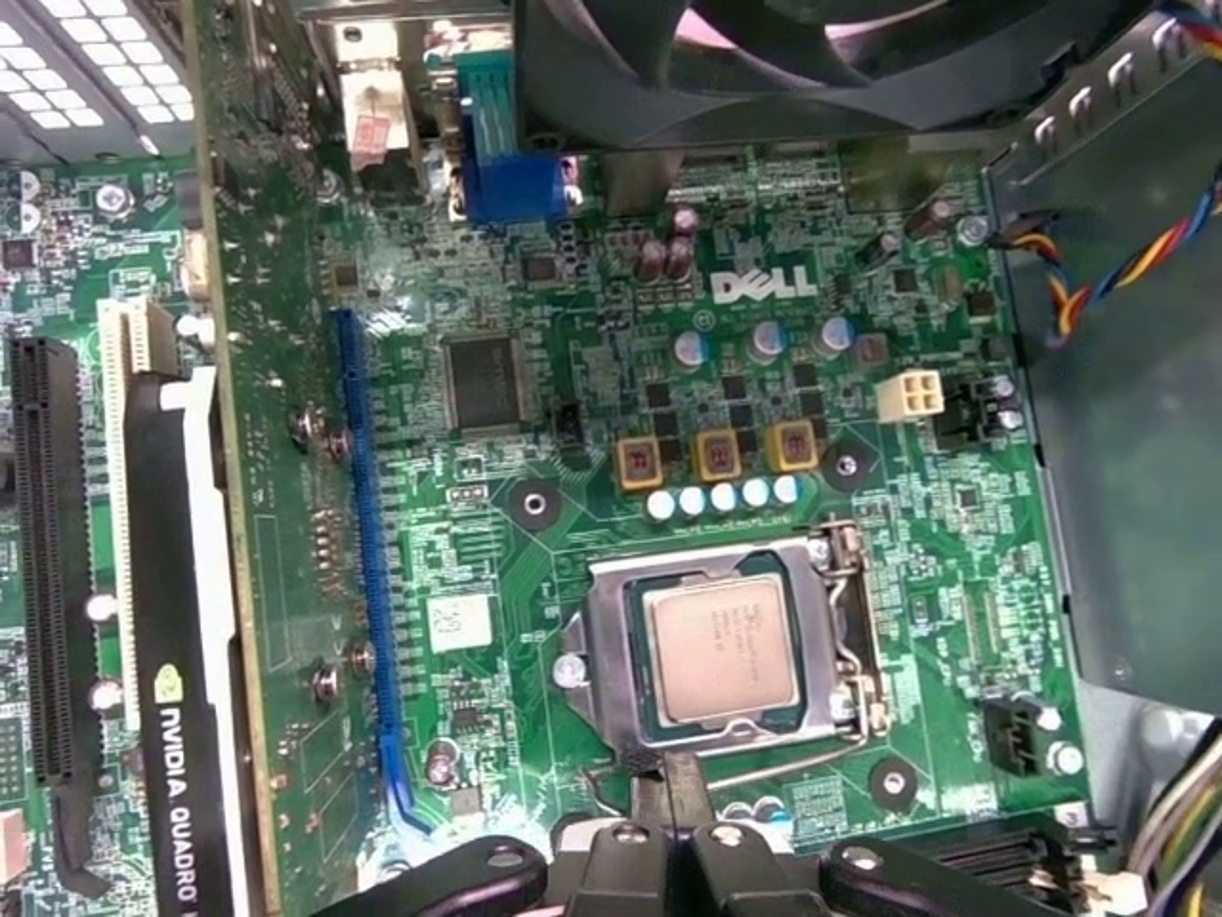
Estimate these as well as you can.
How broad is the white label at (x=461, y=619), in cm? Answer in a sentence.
The real-world width of the white label at (x=461, y=619) is close to 1.3cm.

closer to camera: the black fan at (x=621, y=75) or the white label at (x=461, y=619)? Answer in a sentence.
Of the black fan at (x=621, y=75) and the white label at (x=461, y=619), the one in front from the camera's view is the black fan.

